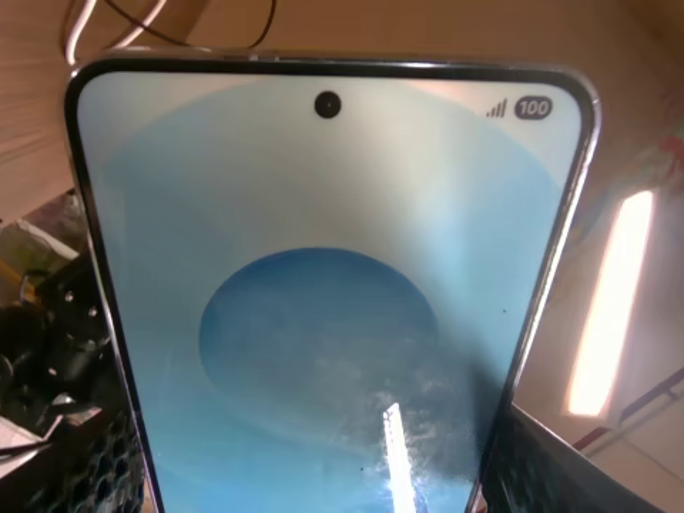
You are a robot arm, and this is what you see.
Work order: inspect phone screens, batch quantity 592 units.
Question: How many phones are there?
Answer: One phone.

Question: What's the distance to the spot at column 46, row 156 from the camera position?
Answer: 597 mm

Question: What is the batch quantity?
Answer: The batch quantity is 592 units.

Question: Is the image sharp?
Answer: No, it is somewhat soft and blurry, with bright glare in places.

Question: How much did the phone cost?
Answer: The photo can't show what the phone cost.

